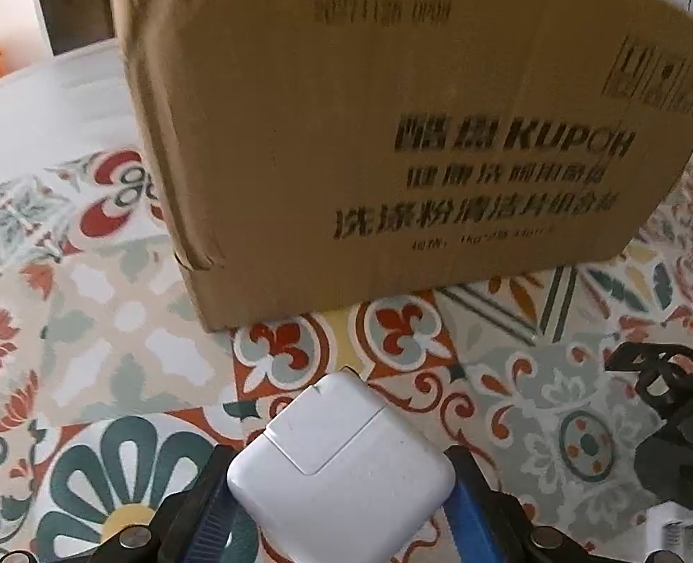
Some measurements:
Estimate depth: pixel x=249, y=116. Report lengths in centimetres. 10.1 centimetres.
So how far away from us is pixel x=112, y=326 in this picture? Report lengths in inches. 6.8 inches.
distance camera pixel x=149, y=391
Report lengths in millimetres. 156 millimetres.
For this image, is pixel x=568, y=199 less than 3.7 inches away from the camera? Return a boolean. False
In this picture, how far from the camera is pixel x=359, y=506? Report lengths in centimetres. 8.8 centimetres.
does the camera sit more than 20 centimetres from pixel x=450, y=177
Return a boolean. False
